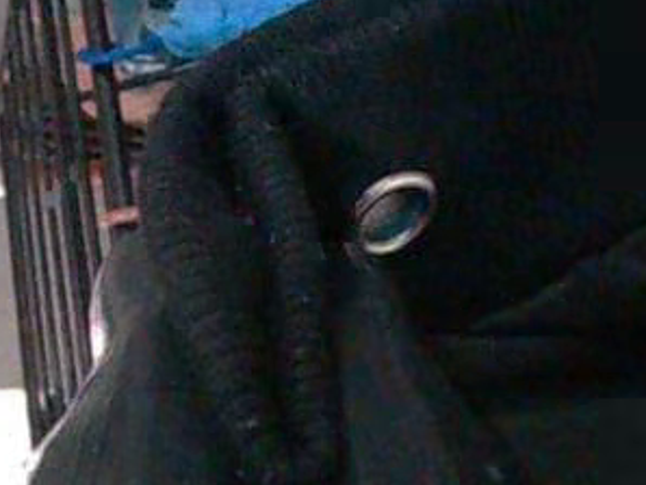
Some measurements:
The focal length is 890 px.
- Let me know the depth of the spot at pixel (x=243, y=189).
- It's 78 millimetres away.
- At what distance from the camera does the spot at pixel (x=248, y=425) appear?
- The camera is 63 millimetres from the spot at pixel (x=248, y=425).
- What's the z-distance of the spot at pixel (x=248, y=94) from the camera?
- Its depth is about 81 millimetres.
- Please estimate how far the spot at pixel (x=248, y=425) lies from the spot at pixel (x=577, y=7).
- About 54 millimetres, straight-line.
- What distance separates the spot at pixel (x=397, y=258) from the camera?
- Its depth is about 95 millimetres.
